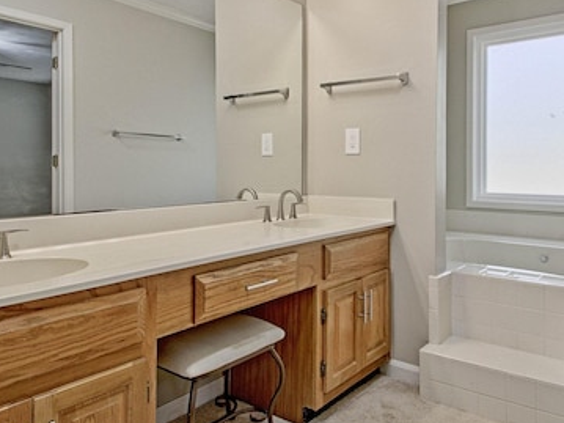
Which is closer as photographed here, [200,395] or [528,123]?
[200,395]

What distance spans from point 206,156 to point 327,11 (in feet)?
3.58

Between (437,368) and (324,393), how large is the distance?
1.82 ft

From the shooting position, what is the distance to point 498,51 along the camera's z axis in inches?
129

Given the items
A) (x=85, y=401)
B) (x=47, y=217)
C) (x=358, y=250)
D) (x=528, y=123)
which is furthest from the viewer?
(x=528, y=123)

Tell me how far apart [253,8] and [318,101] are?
60cm

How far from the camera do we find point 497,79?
3.31 meters

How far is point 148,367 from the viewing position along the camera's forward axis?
1.38 metres

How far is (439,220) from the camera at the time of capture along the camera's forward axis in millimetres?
2213

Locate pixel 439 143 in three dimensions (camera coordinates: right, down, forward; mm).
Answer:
(778, -334, 2174)

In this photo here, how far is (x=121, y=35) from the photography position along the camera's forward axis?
186cm

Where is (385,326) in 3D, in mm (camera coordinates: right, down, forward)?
(541, 581, 2362)

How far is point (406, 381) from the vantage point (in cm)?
233

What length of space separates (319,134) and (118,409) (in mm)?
1711

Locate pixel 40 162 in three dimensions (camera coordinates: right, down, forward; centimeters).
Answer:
(-81, -17, 167)

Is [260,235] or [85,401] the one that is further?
[260,235]

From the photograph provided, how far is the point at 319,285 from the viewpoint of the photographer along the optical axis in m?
1.96

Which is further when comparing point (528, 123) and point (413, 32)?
point (528, 123)

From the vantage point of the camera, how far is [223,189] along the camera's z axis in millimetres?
2284

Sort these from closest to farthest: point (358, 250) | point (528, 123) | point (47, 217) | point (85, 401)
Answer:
point (85, 401)
point (47, 217)
point (358, 250)
point (528, 123)

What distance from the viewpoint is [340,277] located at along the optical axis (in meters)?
2.05

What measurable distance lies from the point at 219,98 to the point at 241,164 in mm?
345

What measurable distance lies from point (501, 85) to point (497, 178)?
713 millimetres
